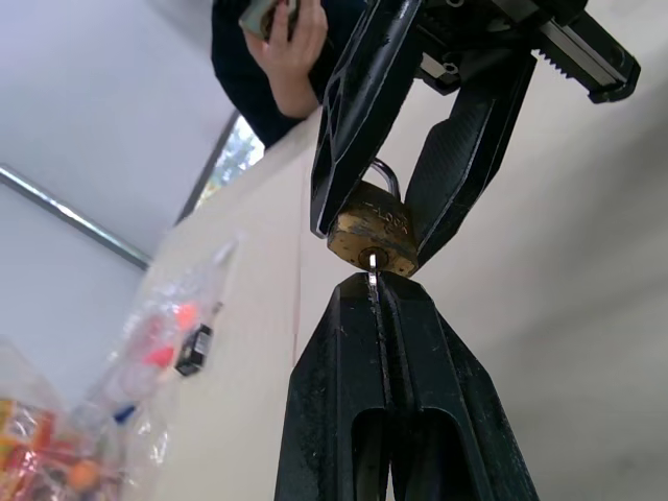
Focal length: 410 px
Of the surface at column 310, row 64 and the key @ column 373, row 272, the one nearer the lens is the key @ column 373, row 272.
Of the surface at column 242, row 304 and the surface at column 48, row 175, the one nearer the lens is the surface at column 242, row 304.
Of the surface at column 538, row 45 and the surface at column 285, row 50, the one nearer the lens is the surface at column 538, row 45.
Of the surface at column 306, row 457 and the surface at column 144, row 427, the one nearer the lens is the surface at column 306, row 457.
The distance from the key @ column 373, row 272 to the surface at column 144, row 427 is 360 mm.
